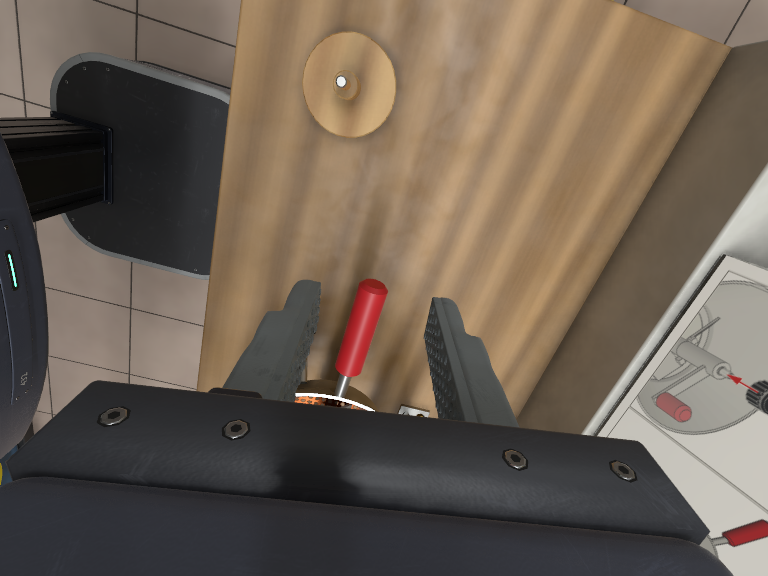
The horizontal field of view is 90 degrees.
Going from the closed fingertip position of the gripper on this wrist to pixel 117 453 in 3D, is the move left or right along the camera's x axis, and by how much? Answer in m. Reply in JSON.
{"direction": "left", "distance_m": 0.037}

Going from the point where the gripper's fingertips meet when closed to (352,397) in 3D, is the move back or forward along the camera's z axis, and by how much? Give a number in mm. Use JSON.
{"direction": "forward", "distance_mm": 189}

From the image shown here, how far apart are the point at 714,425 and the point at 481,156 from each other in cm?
28.2

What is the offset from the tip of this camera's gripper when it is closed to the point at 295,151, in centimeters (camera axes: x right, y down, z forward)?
(-7.8, -13.5, 18.8)

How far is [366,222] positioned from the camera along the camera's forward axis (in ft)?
1.24

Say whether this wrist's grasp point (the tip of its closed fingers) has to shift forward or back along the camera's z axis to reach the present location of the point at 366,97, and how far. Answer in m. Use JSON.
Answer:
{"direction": "forward", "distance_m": 0.162}

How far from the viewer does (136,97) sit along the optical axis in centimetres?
84.3

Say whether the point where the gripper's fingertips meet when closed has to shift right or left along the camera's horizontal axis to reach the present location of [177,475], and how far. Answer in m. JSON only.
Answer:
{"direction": "left", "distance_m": 0.027}

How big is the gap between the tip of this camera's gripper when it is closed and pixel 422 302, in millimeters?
257

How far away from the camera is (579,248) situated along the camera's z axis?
15.33 inches

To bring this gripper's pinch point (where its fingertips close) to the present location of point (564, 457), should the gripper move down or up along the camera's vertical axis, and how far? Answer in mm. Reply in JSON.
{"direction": "down", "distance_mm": 23}

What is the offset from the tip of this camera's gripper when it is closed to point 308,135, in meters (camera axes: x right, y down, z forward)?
(-0.064, -0.148, 0.182)

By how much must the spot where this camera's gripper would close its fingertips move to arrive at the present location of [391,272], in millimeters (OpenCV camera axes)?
(12, -26, 238)

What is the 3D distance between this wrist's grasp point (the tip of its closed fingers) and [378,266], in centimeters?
23.7

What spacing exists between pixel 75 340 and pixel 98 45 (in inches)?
39.44

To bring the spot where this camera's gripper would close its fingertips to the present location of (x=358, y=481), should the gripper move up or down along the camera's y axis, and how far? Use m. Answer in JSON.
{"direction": "down", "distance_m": 0.022}

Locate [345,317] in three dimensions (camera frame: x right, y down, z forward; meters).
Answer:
(-0.043, 0.033, 0.424)

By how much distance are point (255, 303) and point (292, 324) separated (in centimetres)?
31.5

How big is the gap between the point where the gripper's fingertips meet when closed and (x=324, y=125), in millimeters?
234

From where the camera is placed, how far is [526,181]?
1.187 feet
